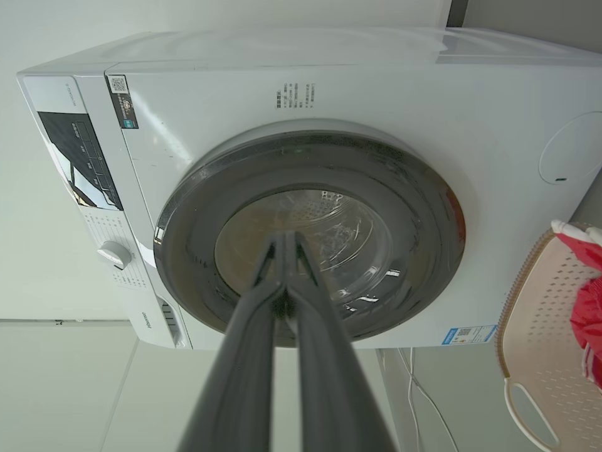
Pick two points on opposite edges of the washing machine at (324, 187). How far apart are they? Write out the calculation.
Real size: about 80.2 cm
Edges: (67, 189), (589, 186)
Size in pixels = sqrt((589 - 67)^2 + (189 - 186)^2) = 522 px
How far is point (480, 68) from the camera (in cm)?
36.2
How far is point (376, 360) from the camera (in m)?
1.400
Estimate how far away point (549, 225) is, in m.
0.511
